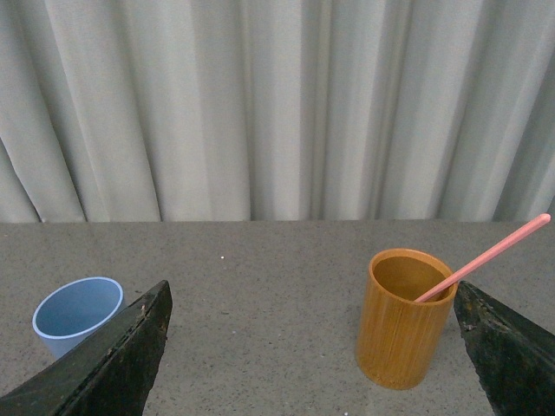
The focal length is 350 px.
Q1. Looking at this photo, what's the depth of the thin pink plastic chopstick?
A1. The depth of the thin pink plastic chopstick is 12.5 inches.

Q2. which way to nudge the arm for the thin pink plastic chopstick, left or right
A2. The thin pink plastic chopstick is positioned to the gripper's right.

